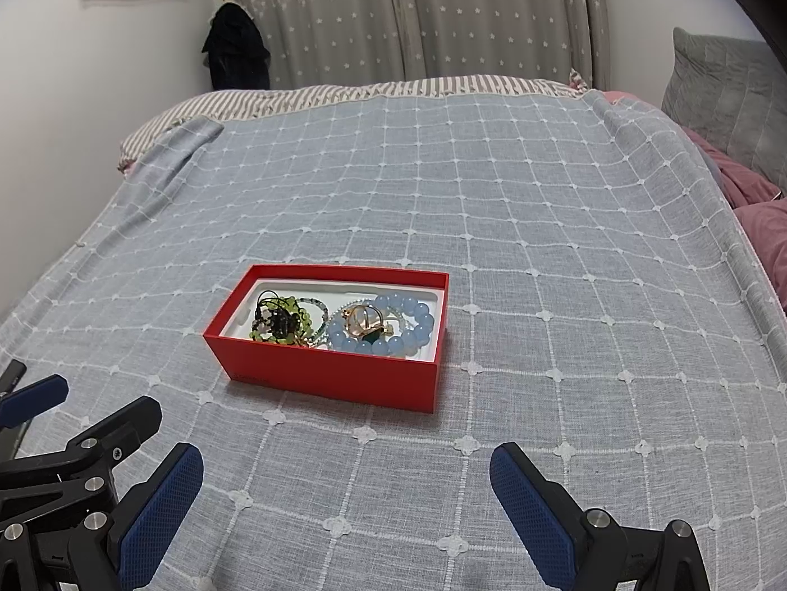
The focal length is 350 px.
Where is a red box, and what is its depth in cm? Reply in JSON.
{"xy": [351, 376], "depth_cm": 23.7}
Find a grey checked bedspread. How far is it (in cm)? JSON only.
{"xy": [345, 551], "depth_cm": 18.3}
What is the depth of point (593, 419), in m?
0.208
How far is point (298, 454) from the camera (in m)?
0.238
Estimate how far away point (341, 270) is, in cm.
29.0
